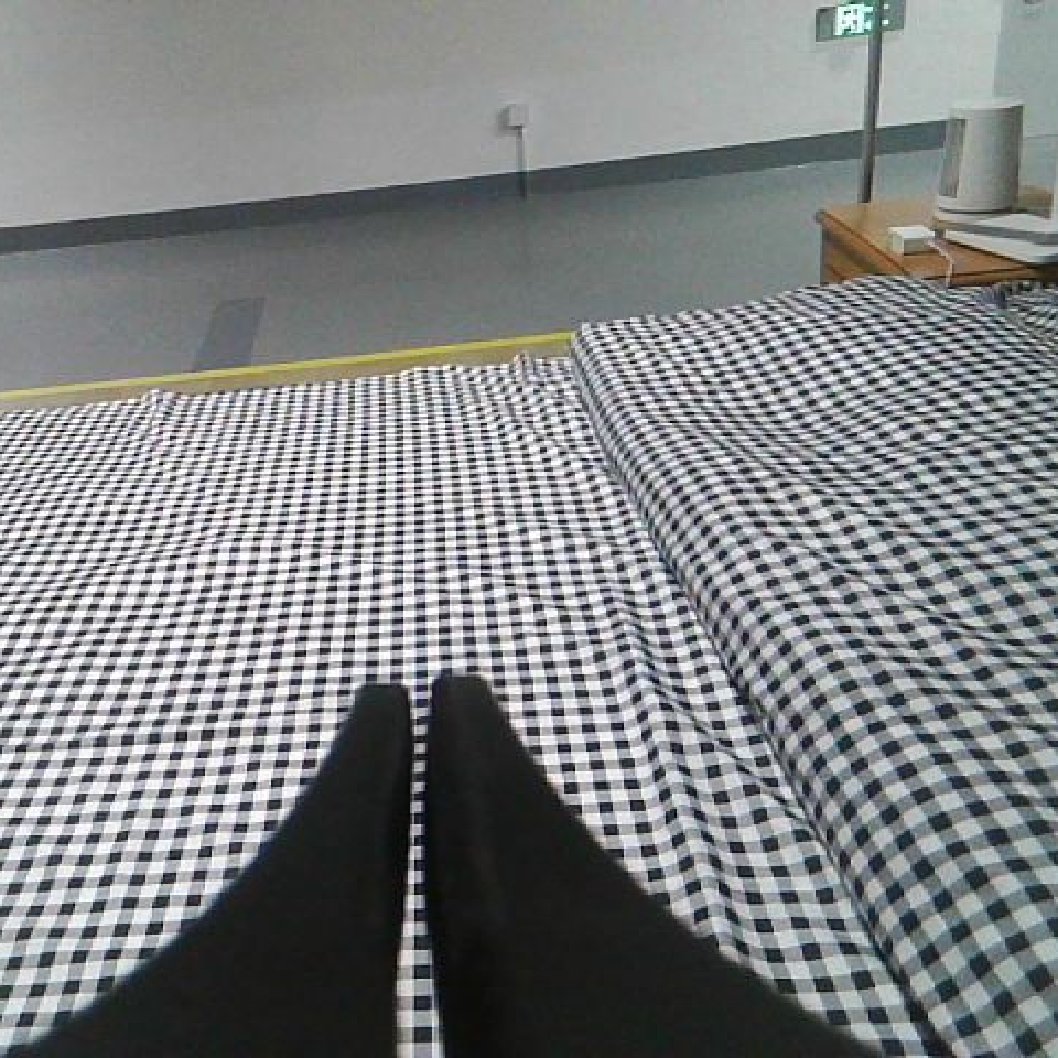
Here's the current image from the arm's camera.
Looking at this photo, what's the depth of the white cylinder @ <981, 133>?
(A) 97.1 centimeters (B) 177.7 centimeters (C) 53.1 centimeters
B
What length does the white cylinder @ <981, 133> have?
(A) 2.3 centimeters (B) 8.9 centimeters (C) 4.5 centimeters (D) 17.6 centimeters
D
